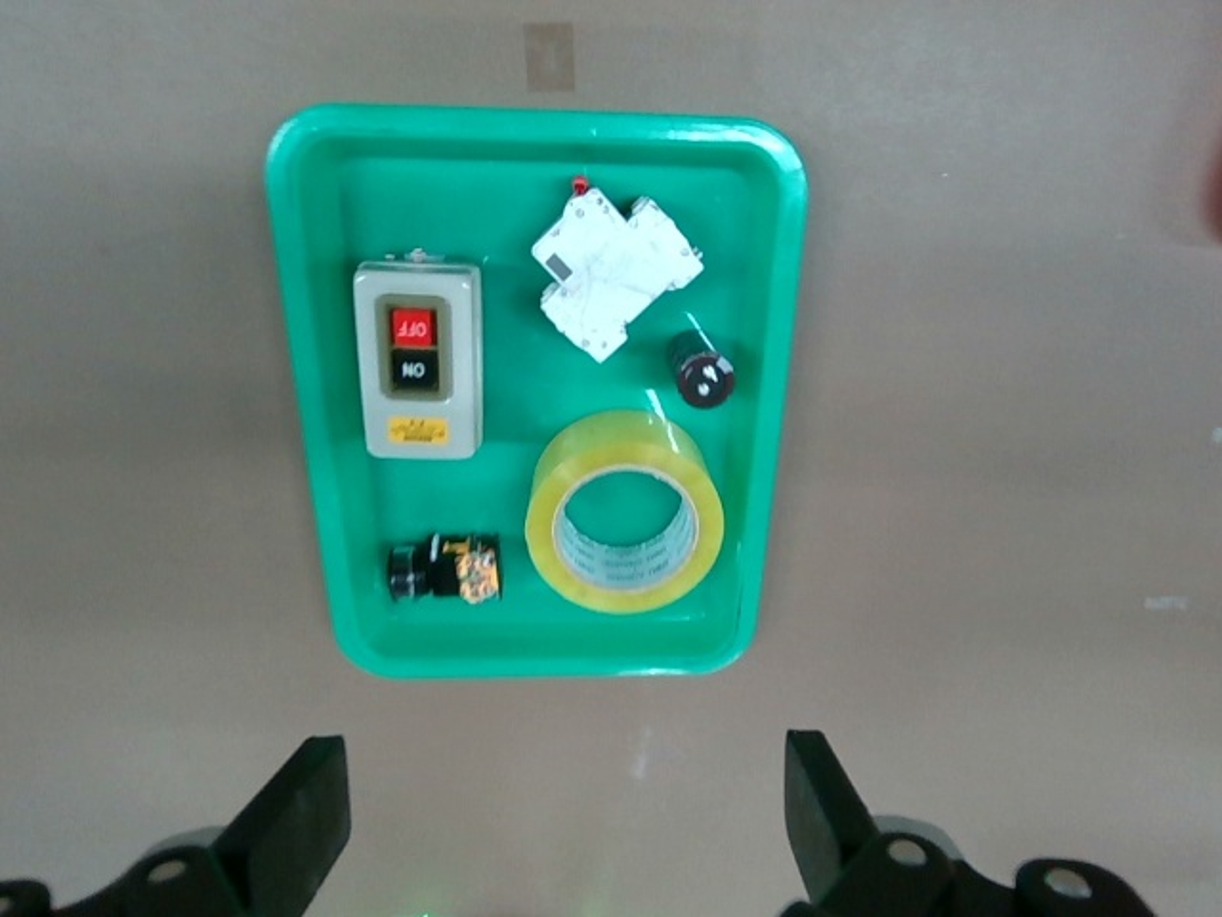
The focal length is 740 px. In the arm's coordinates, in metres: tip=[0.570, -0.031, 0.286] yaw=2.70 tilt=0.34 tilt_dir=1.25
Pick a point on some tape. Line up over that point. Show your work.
Tape: pixel (604, 577)
Going straight down, the gripper lands at: (576, 367)
Offset right in the image ≈ 0.013 m
Offset up in the image ≈ -0.119 m
Image right, in the arm's axes = (cos(yaw), sin(yaw)) = (cos(2.70), sin(2.70)) = (-0.904, 0.427)
Image up, in the arm's axes = (-sin(yaw), cos(yaw)) = (-0.427, -0.904)
Move = offset right × image right + offset up × image up = 0.013 × (-0.904, 0.427) + (-0.119) × (-0.427, -0.904) = (0.039, 0.113) m
Target = tip + move = (0.570, -0.031) + (0.039, 0.113) = (0.609, 0.082) m
Length of the move = √(0.039² + 0.113²) = 0.120 m
Already lined up (within 0.02 m)? 0.120 ≥ 0.02, so no
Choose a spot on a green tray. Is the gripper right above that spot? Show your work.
Green tray: pixel (367, 180)
Going straight down, the gripper lands at: (576, 367)
Offset right in the image ≈ -0.102 m
Offset up in the image ≈ 0.103 m
Image right, in the arm's axes = (cos(yaw), sin(yaw)) = (cos(2.70), sin(2.70)) = (-0.904, 0.427)
Image up, in the arm's axes = (-sin(yaw), cos(yaw)) = (-0.427, -0.904)
Move = offset right × image right + offset up × image up = -0.102 × (-0.904, 0.427) + 0.103 × (-0.427, -0.904) = (0.048, -0.137) m
Target = tip + move = (0.570, -0.031) + (0.048, -0.137) = (0.618, -0.168) m
Length of the move = √(0.048² + (-0.137)²) = 0.145 m
Lined up (within 0.02 m)? 0.145 ≥ 0.02, so no
